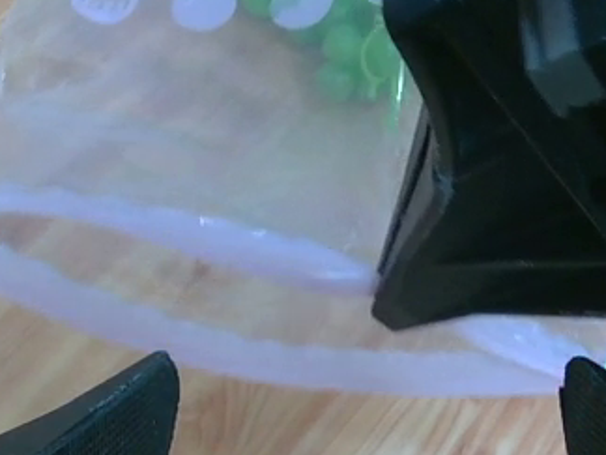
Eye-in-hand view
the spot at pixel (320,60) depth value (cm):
35.9
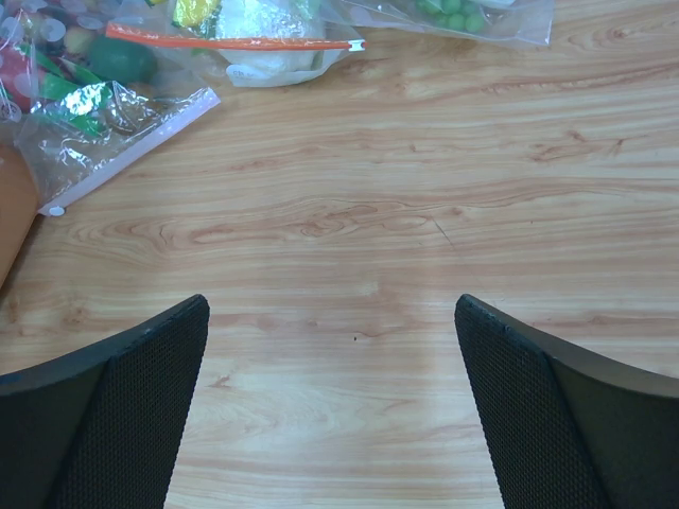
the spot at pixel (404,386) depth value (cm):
38.2
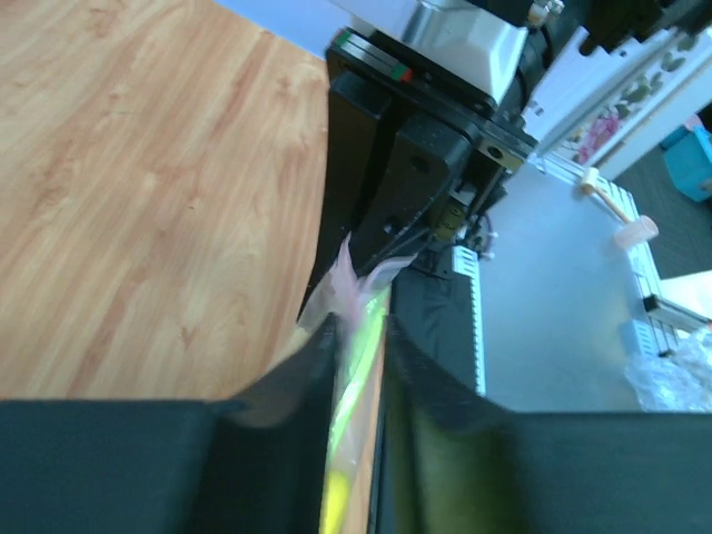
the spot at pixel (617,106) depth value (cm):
89.3
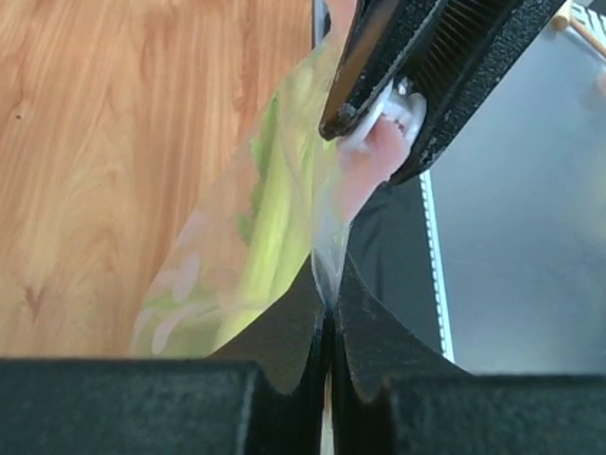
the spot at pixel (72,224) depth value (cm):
41.5
